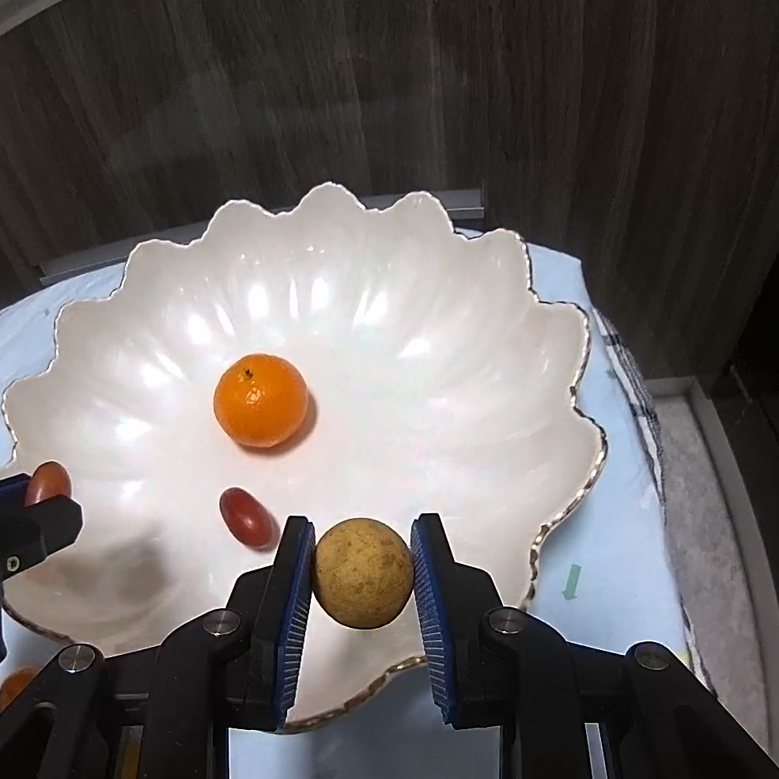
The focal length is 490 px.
Looking through the camera, the mandarin @ column 259, row 394 is about 8.7 inches away.
Side to side, the width of the mandarin @ column 259, row 394 is about 1.8 inches.
Of the two, the small red oval fruit @ column 251, row 522 and the yellow-green fruit @ column 361, row 554, the one nearest the camera is the yellow-green fruit.
From where the picture was taken, the white scalloped plate is about 9.8 inches away.
